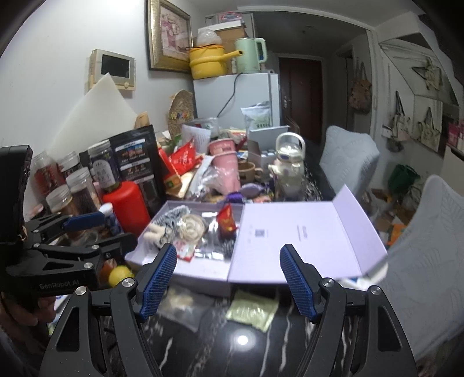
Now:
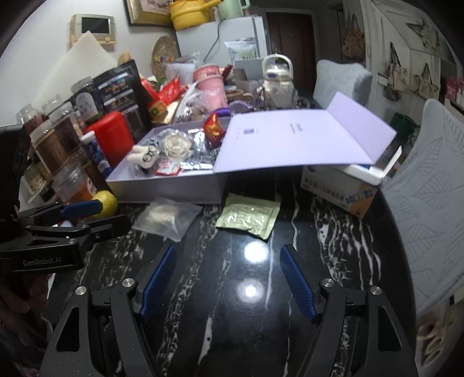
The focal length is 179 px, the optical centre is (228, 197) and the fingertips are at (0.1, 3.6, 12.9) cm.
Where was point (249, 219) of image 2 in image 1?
[252, 314]
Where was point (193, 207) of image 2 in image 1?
[206, 299]
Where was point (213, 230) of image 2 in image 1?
[223, 320]
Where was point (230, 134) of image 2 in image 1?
[242, 233]
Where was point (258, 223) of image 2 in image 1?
[260, 318]
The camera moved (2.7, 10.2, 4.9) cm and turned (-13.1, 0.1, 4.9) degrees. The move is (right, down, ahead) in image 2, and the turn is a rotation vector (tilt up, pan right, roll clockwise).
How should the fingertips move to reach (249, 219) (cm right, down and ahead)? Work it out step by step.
Same point in image 1: (252, 314)
Lens distortion: too large to triangulate
Estimated depth ≈ 24.0 cm
Right of the camera = (x − centre x) × depth ÷ focal length = (249 − 228) × 24.0 ÷ 179 = 2.8 cm
Down from the camera = (y − centre y) × depth ÷ focal length = (219 − 197) × 24.0 ÷ 179 = 2.9 cm
Offset = (right, down, depth) − fingertips = (2.8, 2.9, 24.0) − (0.1, 3.6, 12.9) = (2.7, -0.7, 11.1) cm
Between the fingers? no
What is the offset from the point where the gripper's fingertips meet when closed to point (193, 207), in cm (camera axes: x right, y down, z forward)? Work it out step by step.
Same point in image 1: (206, 299)
Lens distortion: too large to triangulate
Estimated depth ≈ 26.8 cm
Right of the camera = (x − centre x) × depth ÷ focal length = (193 − 228) × 26.8 ÷ 179 = -5.2 cm
Down from the camera = (y − centre y) × depth ÷ focal length = (207 − 197) × 26.8 ÷ 179 = 1.5 cm
Offset = (right, down, depth) − fingertips = (-5.2, 1.5, 26.8) − (0.1, 3.6, 12.9) = (-5.3, -2.1, 13.9) cm
Between the fingers? no
